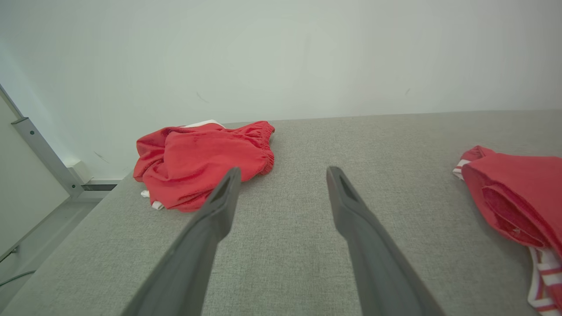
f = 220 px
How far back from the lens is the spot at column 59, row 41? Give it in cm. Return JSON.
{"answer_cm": 56.8}
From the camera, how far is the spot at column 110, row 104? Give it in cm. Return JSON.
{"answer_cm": 66.2}
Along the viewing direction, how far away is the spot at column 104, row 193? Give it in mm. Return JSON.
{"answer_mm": 765}
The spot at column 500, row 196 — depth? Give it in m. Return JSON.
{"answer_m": 0.191}
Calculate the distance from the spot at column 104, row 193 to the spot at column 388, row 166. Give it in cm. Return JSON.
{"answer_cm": 92.7}
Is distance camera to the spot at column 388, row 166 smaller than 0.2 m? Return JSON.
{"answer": false}
